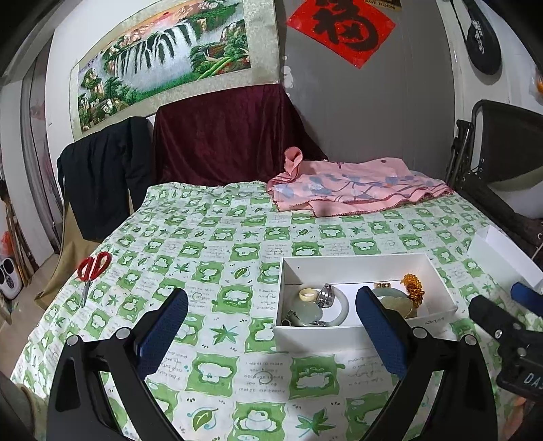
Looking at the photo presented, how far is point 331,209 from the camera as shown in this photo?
38.9cm

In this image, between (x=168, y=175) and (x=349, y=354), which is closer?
(x=349, y=354)

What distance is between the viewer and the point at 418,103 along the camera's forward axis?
0.569 meters

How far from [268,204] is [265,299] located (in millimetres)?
261

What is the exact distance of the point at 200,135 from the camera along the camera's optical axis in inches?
21.31

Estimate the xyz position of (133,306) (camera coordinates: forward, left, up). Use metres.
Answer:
(0.223, 0.187, -0.102)

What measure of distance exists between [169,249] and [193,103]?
43.8 centimetres

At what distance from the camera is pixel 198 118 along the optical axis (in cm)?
51.7

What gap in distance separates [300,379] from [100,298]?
303mm

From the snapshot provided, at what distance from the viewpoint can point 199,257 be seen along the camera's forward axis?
314 mm

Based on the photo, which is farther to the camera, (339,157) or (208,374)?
(339,157)

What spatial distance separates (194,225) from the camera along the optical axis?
0.407m

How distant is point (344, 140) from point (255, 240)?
1.946 feet

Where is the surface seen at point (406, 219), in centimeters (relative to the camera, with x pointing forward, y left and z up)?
(36.1, -27.0, 2.3)

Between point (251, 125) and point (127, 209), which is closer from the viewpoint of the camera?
point (251, 125)

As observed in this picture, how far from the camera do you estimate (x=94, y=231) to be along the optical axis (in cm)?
66.7

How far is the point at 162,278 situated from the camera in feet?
0.899

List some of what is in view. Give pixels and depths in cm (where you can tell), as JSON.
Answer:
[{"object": "cream ring", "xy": [308, 294]}, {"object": "maroon cloth", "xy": [227, 136], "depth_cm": 54.1}, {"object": "pink folded garment", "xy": [353, 190], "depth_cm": 45.9}, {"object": "white box", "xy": [353, 334], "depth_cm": 15.2}, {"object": "jade bangle", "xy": [343, 307]}]
